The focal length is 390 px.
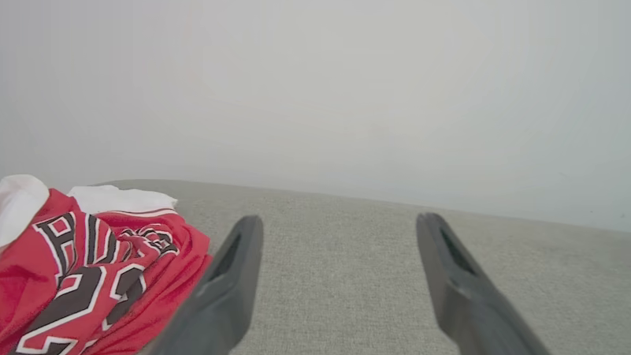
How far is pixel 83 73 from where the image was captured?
0.592 m

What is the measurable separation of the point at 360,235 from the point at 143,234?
205 mm

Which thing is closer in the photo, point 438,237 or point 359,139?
point 438,237

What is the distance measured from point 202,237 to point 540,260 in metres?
0.334

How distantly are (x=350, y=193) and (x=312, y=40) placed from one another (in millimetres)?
256

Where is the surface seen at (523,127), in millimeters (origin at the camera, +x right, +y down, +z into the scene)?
(347, -83, 623)

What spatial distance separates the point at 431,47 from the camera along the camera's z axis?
0.571 meters

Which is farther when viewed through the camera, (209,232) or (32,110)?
(32,110)

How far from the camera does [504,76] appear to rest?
0.590 meters

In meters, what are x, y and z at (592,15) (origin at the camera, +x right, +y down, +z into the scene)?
(0.426, -0.250, 0.555)

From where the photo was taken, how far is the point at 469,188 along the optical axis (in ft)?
2.182

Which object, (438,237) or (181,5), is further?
(181,5)

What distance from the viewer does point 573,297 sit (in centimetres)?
33.5

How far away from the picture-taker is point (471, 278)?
0.076 m

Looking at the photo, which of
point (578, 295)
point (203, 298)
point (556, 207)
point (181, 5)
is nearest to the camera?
point (203, 298)

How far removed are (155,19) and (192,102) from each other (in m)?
0.127

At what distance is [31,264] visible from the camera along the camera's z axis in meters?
0.245

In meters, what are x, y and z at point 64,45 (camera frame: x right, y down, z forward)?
(-0.368, -0.193, 0.576)

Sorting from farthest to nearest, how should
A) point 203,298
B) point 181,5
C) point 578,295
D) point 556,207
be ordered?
point 556,207 → point 181,5 → point 578,295 → point 203,298

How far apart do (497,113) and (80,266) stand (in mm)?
594

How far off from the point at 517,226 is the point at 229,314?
0.459 m

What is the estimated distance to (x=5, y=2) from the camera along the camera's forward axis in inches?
21.84

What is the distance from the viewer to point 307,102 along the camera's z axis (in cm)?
60.2
